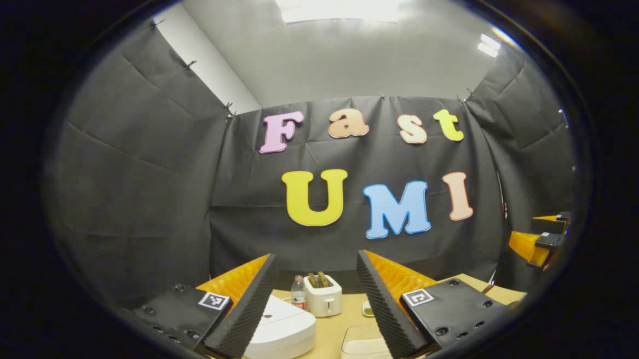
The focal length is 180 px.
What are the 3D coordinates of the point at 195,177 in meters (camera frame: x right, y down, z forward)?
(-0.781, -0.015, 0.899)

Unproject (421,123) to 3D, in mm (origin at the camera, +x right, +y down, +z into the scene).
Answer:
(645, -397, 911)

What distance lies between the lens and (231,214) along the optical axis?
959 millimetres

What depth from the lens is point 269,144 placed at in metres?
1.104

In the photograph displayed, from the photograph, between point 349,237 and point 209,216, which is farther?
point 209,216

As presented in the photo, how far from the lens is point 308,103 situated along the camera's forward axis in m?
1.188

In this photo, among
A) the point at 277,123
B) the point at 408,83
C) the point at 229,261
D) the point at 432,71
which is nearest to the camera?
the point at 229,261

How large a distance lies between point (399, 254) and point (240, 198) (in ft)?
3.139

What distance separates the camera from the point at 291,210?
91.1cm

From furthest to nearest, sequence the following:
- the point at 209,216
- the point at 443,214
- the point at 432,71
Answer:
the point at 432,71, the point at 209,216, the point at 443,214

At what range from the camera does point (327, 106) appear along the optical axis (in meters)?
1.132

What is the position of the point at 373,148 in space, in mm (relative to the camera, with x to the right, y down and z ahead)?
(306, -199, 947)

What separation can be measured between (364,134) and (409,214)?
0.581 metres

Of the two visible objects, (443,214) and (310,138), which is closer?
(443,214)

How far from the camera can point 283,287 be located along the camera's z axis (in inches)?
30.79

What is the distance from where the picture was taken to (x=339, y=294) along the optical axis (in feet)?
1.769

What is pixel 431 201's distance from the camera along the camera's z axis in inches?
30.11

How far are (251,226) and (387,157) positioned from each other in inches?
35.11

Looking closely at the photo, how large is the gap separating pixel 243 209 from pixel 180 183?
0.430 m

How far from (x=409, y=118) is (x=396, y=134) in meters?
0.175

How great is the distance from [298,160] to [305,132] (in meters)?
0.229

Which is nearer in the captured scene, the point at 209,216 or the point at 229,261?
the point at 229,261

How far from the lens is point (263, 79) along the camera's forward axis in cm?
231.3
